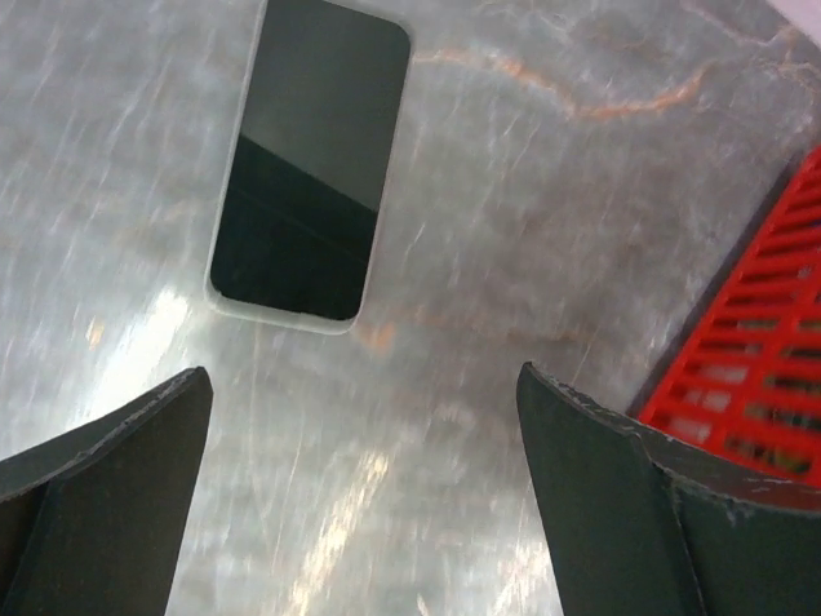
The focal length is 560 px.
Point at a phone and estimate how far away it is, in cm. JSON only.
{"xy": [329, 63], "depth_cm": 25.3}
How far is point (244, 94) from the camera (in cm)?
24.8
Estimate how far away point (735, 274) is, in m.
0.287
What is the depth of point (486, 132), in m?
0.274
